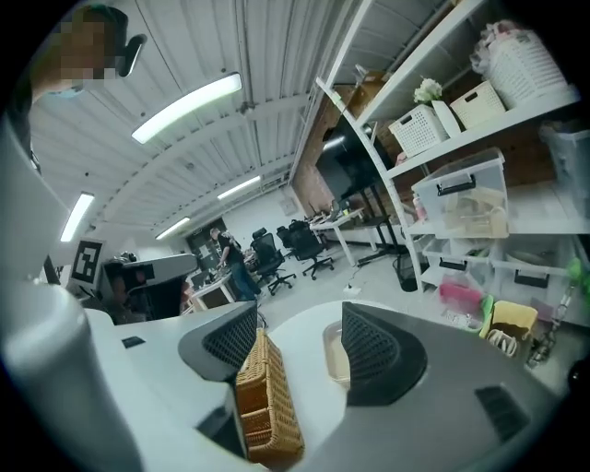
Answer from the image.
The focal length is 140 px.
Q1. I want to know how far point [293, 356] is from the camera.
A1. 12.9 in

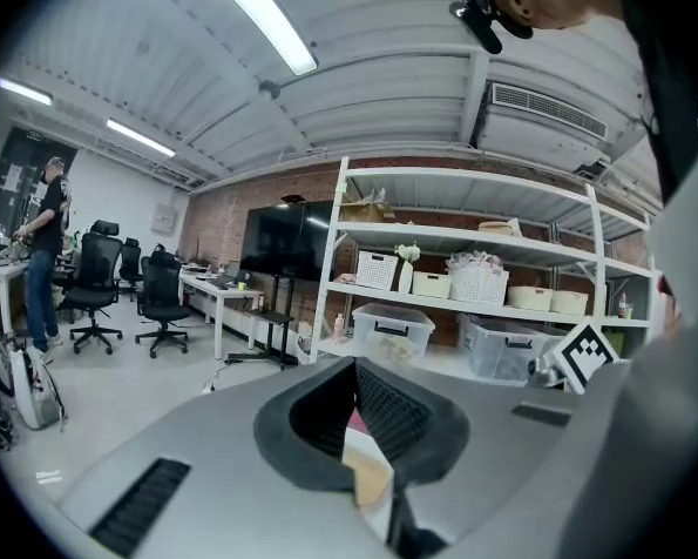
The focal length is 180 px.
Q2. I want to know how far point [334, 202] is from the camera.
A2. 47.8 in

